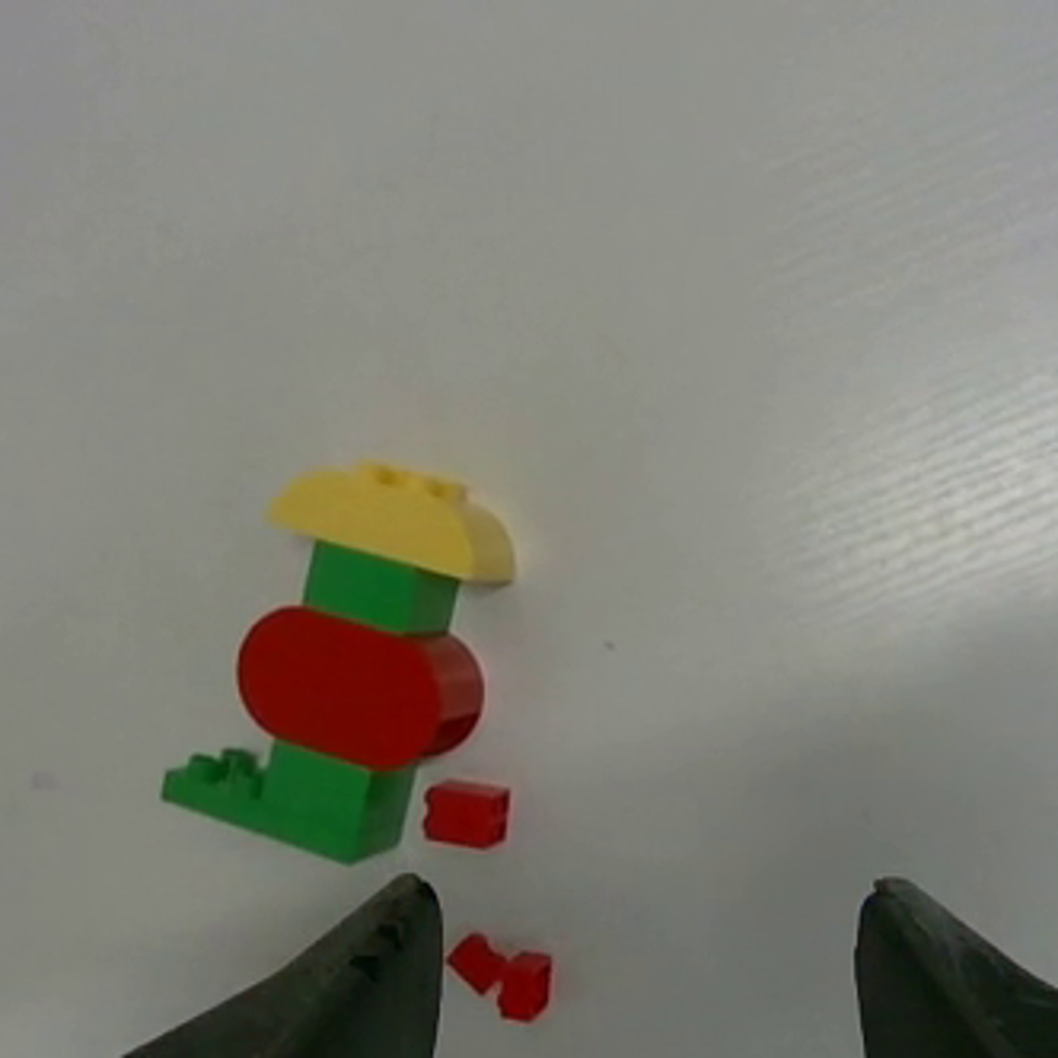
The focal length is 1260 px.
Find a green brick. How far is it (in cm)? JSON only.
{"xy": [396, 597], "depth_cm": 33.0}
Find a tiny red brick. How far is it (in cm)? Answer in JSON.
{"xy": [466, 811], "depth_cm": 34.9}
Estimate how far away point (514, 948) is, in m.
0.365
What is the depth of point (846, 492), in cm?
33.0
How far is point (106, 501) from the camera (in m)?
0.384
